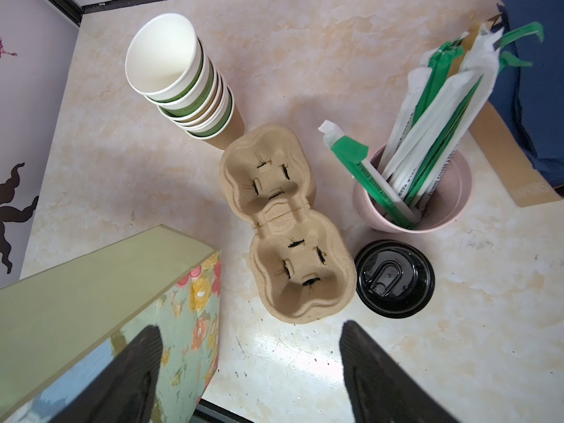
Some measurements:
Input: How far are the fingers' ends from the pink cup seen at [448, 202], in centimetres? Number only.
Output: 27.5
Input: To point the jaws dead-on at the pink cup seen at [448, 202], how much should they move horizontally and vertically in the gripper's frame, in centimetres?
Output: right 21.8 / down 3.3
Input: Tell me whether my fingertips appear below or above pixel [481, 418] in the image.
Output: above
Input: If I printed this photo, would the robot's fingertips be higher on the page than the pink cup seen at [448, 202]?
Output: no
